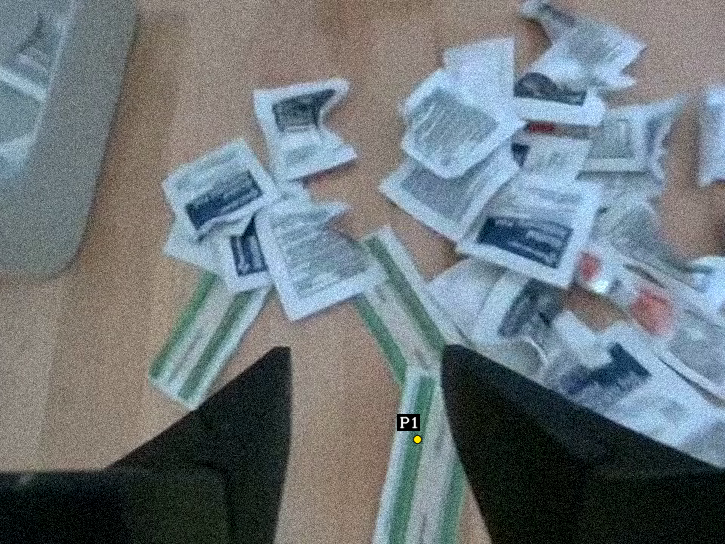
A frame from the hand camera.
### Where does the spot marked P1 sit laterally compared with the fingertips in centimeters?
3.0 centimetres right

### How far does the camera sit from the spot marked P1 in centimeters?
20.1 centimetres

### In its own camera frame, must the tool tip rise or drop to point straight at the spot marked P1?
down

